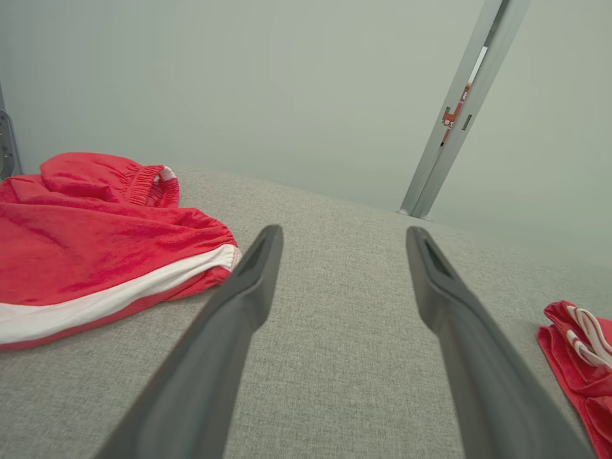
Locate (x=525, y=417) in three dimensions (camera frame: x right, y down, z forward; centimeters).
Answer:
(3.9, 3.4, 5.2)

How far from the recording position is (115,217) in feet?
0.787

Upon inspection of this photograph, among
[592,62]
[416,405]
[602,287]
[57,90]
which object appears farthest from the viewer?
[57,90]

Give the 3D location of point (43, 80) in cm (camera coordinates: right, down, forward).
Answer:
(-58.5, -33.3, 70.8)

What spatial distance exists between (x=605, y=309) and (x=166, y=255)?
48.5 centimetres

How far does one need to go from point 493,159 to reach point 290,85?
48.5cm

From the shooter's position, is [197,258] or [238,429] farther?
[197,258]

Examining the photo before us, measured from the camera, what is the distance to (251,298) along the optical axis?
81 mm

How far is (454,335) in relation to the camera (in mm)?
69

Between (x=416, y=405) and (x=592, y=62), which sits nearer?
(x=416, y=405)

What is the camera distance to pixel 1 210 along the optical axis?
22.7 centimetres

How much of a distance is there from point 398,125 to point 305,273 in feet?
1.653

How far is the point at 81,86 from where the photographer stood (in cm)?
70.7

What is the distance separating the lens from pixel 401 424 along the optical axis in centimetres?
19.5

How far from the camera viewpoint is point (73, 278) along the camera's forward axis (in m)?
0.223

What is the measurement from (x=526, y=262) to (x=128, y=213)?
46.9cm

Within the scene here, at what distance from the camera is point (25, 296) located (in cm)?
21.0

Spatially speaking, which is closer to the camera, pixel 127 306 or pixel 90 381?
pixel 90 381

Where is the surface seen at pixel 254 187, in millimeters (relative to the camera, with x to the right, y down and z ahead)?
(-69, -58, 427)

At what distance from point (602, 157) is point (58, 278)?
3.152ft

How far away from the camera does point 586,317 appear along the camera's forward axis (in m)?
0.243

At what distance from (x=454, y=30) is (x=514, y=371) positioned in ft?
2.271

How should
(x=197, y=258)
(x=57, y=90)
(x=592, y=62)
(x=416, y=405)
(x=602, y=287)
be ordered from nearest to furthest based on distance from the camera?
(x=416, y=405)
(x=197, y=258)
(x=602, y=287)
(x=592, y=62)
(x=57, y=90)
